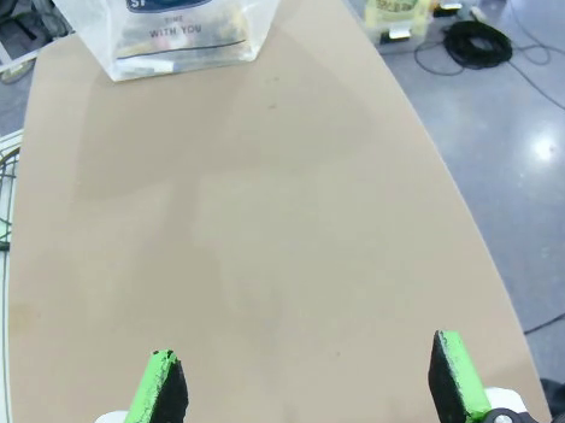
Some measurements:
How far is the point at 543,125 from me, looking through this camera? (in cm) 154.0 cm
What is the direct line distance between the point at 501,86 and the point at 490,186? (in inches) 21.5 in
